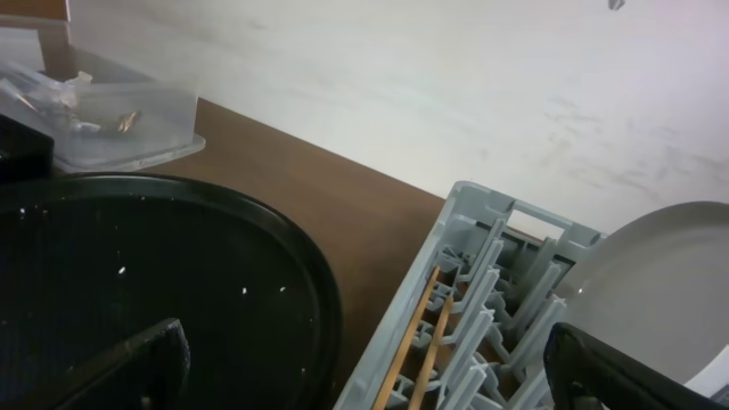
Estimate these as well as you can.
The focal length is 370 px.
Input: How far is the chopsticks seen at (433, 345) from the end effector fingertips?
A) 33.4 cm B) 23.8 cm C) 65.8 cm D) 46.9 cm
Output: B
